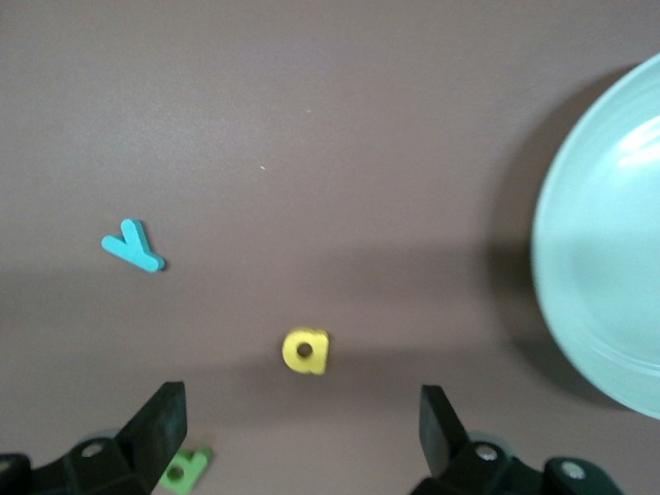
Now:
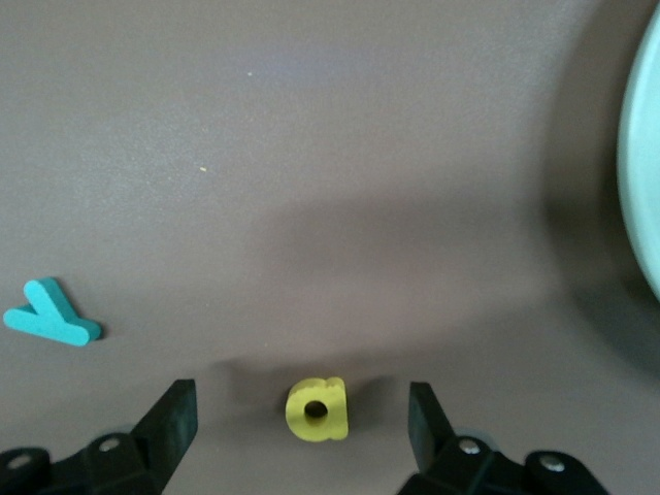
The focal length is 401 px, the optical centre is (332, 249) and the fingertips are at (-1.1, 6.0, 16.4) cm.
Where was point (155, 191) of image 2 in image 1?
[226, 175]
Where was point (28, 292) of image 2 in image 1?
[123, 226]
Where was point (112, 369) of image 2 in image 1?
[167, 293]
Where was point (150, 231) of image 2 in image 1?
[216, 202]
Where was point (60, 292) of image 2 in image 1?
[142, 231]
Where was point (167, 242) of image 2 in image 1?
[226, 213]
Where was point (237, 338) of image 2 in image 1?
[259, 288]
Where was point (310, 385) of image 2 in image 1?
[304, 331]
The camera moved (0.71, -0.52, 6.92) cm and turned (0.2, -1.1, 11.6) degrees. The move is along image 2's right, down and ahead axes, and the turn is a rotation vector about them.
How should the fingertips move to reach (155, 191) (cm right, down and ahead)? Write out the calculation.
In image 1: (226, 175)
Lens distortion: small
Without the rotation = (226, 175) rotated by (-0.2, 1.1, -11.6) degrees = (222, 199)
Shift in x = 222 - 155 = 67 px
Pixels from centre = 222 - 332 = -110 px
Depth = (focal length * move right - pixels from centre * move ahead) / shift = (401 * 0.71 - (-110) * 6.92) / 67 = (284.71 - (-761.2)) / 67 = 1045.91 / 67 = 15.6 cm
Right of the camera = (x - centre x) * depth / focal length = (155 - 332) * 15.6 / 401 = -6.9 cm
Down from the camera = (y - centre y) * depth / focal length = (191 - 249) * 15.6 / 401 = -2.3 cm
Offset = (right, down, depth) - fingertips = (-6.9, -2.3, 15.6) - (-1.1, 6.0, 16.4) = (-5.8, -8.3, -0.8) cm
Between the fingers? no
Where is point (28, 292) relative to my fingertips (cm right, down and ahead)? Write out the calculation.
In image 1: (123, 226)
Lens distortion: small
Without the rotation = (123, 226) rotated by (-0.2, 1.1, -11.6) degrees = (132, 269)
Shift in x = 132 - 28 = 104 px
Pixels from centre = 132 - 332 = -200 px
Depth = (focal length * move right - pixels from centre * move ahead) / shift = (401 * 0.71 - (-200) * 6.92) / 104 = (284.71 - (-1384)) / 104 = 1668.71 / 104 = 16.0 cm
Right of the camera ≈ -12.3 cm
Down from the camera ≈ 1.8 cm
Offset = (right, down, depth) - fingertips = (-12.3, 1.8, 16.0) - (-1.1, 6.0, 16.4) = (-11.2, -4.2, -0.4) cm
Between the fingers? no
